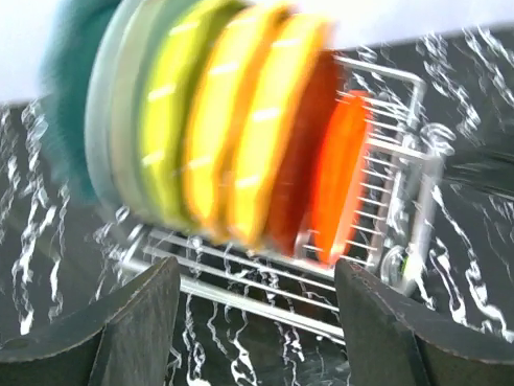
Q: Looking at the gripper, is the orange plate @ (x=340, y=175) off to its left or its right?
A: Right.
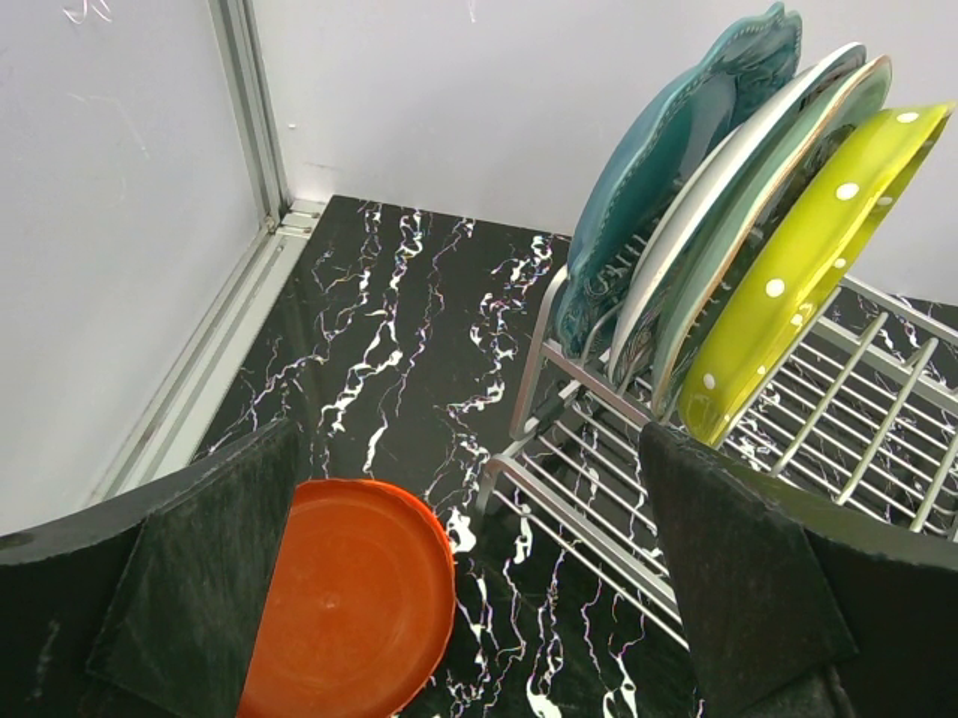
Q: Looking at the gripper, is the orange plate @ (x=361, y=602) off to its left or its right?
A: Left.
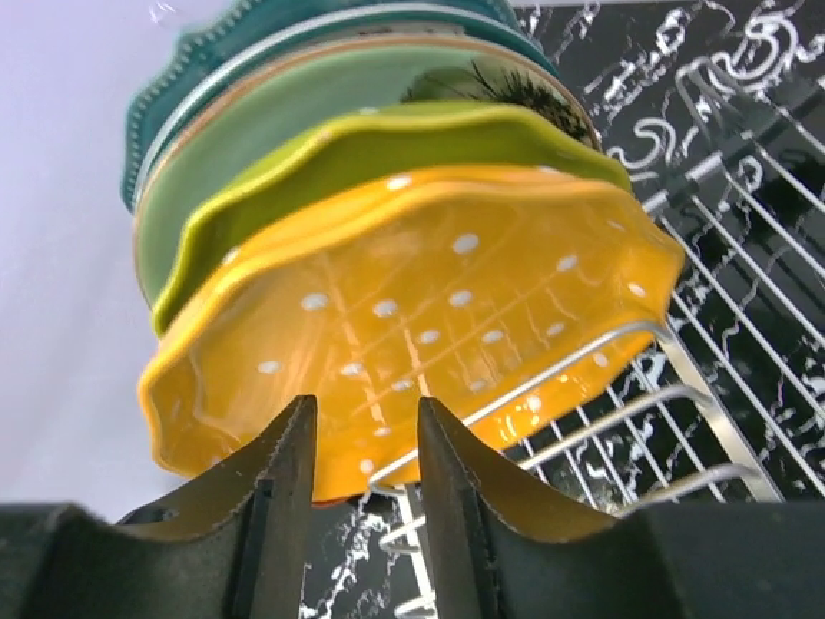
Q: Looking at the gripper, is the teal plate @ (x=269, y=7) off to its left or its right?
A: Left.
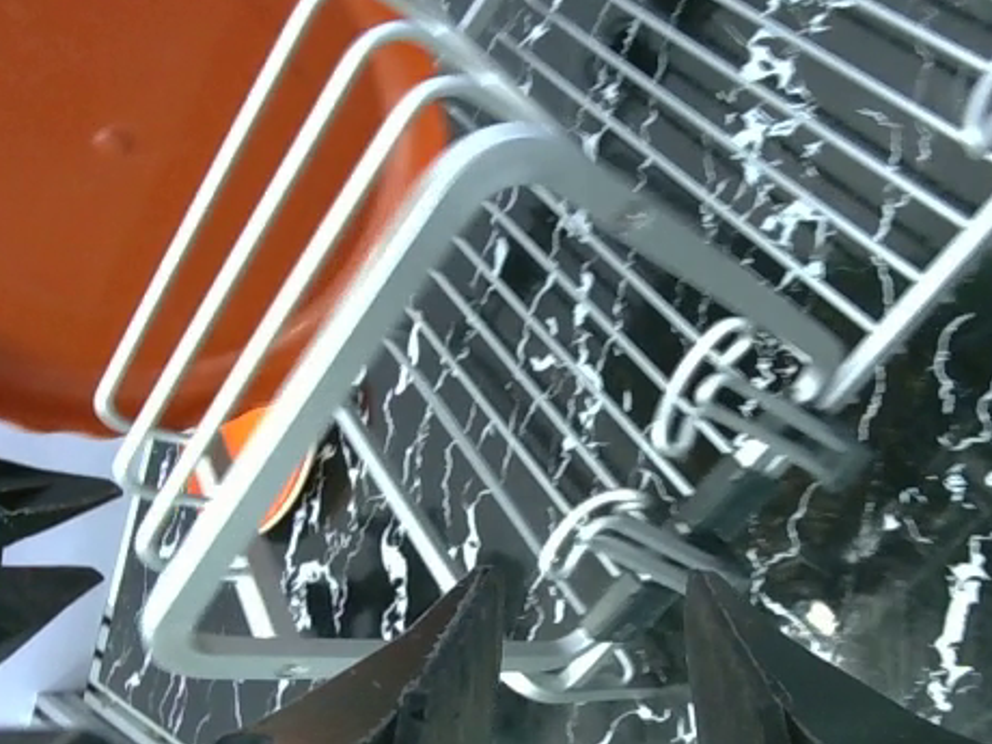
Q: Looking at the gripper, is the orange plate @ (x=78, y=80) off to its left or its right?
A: Left.
